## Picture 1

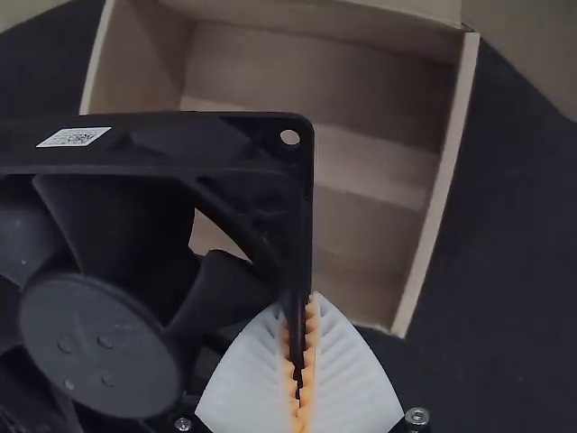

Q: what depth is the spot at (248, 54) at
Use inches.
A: 11.3 inches
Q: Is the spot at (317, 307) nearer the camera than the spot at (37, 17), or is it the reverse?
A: the spot at (317, 307)
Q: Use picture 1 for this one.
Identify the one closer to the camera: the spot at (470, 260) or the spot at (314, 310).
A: the spot at (314, 310)
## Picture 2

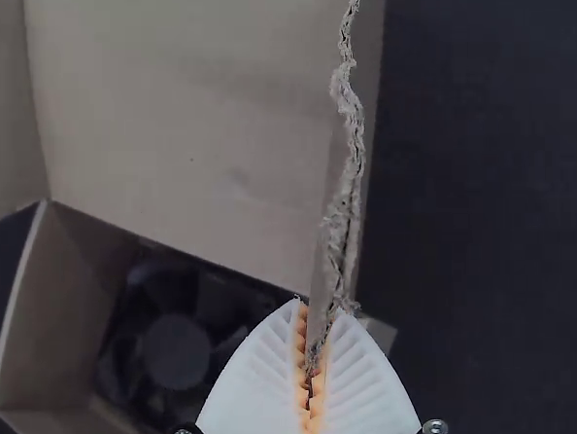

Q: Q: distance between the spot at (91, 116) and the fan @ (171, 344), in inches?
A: 5.7 inches
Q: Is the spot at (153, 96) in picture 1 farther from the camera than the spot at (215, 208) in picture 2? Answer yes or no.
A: yes
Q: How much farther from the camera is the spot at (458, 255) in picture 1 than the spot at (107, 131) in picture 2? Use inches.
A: 2.0 inches
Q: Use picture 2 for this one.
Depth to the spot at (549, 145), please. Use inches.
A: 10.5 inches
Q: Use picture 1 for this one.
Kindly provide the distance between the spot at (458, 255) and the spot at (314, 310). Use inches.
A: 6.3 inches
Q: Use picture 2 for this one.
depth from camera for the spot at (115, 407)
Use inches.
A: 12.1 inches
